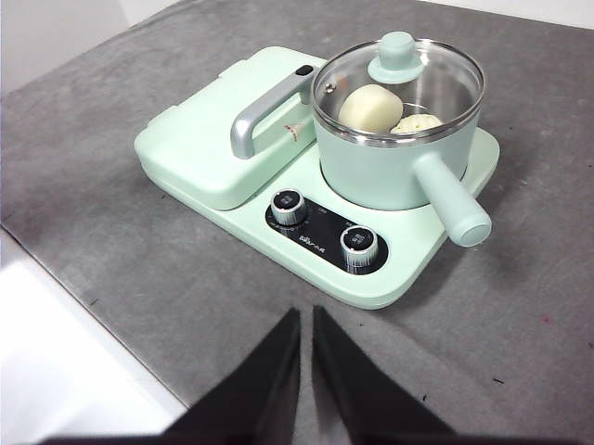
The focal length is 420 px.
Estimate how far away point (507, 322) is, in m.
0.377
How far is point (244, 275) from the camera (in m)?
0.447
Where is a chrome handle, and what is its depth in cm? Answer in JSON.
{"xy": [264, 109], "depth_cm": 42.6}
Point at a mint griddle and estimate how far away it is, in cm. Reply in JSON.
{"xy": [218, 139], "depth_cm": 46.0}
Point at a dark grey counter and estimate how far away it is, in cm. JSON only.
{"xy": [111, 212], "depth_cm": 53.6}
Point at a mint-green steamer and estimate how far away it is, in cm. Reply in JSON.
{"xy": [395, 162], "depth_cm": 35.8}
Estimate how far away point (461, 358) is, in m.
0.362
